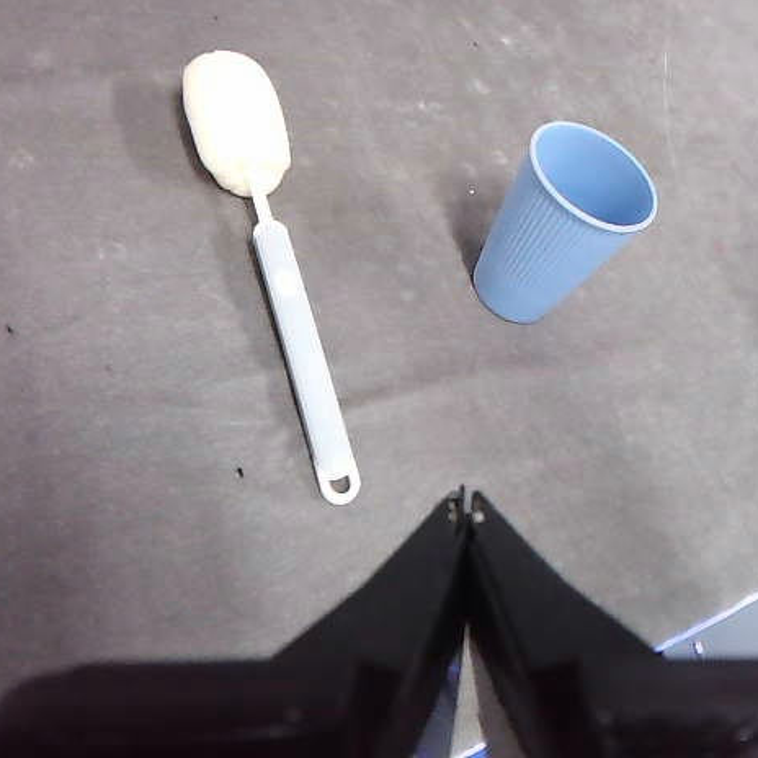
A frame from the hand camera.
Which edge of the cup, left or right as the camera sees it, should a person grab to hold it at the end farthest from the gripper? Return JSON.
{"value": "right"}
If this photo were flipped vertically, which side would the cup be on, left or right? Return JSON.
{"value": "right"}
